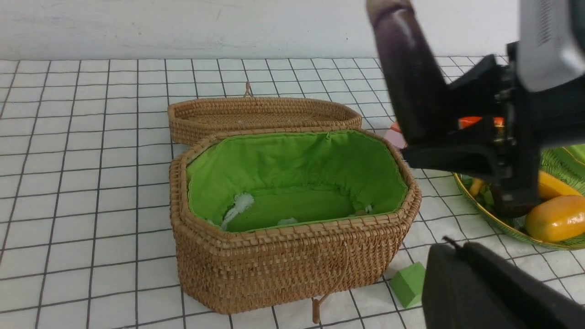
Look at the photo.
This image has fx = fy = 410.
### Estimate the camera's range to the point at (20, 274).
46.1 centimeters.

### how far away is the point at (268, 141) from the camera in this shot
49.3 centimeters.

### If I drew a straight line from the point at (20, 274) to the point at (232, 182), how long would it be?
25.5 centimeters.

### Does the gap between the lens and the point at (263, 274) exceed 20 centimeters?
Yes.

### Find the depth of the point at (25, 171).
56.3 centimeters.

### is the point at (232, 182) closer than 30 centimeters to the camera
No.

